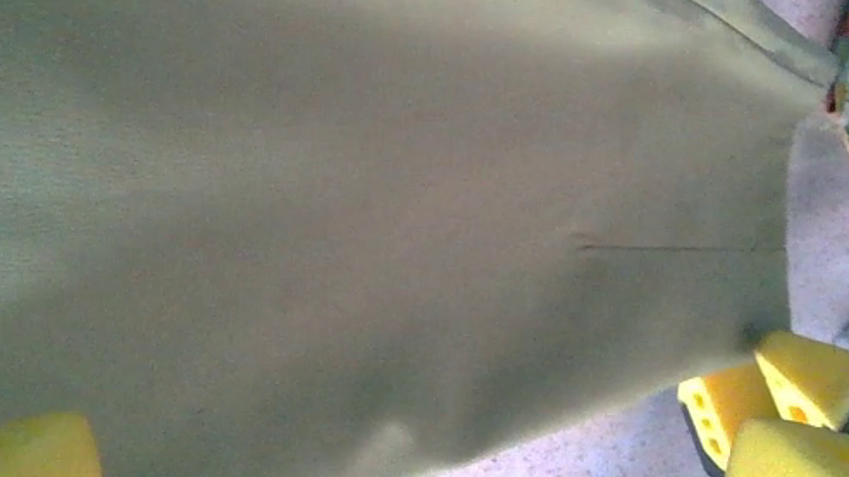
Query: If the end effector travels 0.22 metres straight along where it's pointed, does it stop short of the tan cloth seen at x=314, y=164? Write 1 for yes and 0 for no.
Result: 0
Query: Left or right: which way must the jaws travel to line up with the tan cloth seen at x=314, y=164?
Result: left
